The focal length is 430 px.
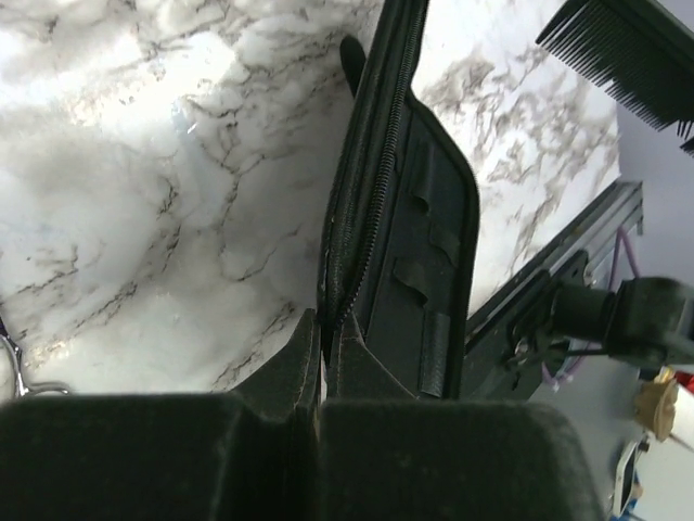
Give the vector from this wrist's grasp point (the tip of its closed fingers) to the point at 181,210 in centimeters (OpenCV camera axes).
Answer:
(-8.1, -4.8, 7.0)

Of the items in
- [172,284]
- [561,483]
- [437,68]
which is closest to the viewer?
[561,483]

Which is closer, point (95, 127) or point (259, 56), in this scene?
point (95, 127)

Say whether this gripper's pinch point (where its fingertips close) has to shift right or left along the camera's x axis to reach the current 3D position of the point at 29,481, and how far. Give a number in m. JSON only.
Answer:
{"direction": "left", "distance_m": 0.017}

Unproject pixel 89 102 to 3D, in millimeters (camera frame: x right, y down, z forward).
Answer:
(-116, -73, 187)

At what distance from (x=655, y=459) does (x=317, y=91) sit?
1066mm

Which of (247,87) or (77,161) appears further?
(247,87)

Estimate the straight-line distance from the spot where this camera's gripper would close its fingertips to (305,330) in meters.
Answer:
0.030

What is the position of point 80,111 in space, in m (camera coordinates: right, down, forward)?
(-0.119, -0.068, 0.185)

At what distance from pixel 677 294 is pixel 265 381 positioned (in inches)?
18.14

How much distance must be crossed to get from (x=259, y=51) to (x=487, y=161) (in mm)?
240

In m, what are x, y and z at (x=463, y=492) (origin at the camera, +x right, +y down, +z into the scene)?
(0.008, 0.016, 0.029)

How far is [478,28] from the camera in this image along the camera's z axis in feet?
1.185

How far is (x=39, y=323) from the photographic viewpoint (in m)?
0.185

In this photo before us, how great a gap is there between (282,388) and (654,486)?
1.142 meters

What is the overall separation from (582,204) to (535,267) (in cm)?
13.9

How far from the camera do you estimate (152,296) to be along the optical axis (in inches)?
8.45

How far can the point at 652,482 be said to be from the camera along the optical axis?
2.946 feet

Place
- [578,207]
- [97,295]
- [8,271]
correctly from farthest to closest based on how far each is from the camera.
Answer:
1. [578,207]
2. [97,295]
3. [8,271]

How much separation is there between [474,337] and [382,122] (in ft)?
1.042

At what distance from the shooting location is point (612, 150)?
23.28 inches

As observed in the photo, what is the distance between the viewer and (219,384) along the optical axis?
0.803ft

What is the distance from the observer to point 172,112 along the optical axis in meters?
0.210

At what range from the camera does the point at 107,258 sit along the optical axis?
0.199 meters

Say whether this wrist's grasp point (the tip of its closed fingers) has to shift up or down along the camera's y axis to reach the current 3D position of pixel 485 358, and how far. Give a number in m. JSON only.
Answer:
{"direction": "down", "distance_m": 0.076}

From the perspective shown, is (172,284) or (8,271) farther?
(172,284)

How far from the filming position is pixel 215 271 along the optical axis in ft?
0.771
